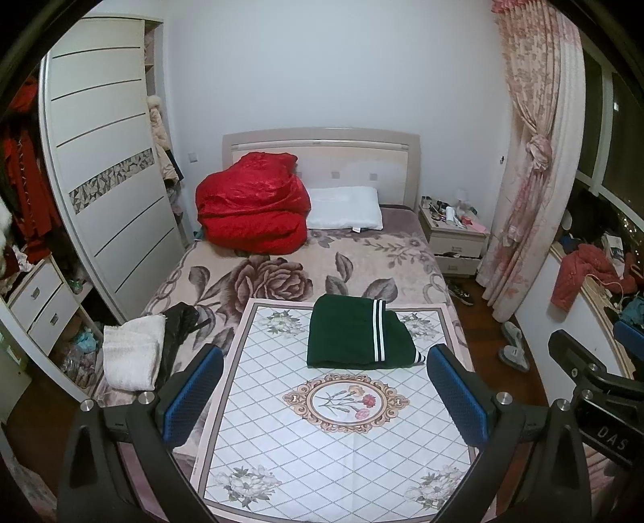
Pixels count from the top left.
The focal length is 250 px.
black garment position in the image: 177,334
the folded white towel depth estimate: 0.6 metres
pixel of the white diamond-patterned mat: 322,451
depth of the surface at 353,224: 1.4 metres
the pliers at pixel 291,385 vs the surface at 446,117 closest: can't see any pliers
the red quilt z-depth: 1.2 metres
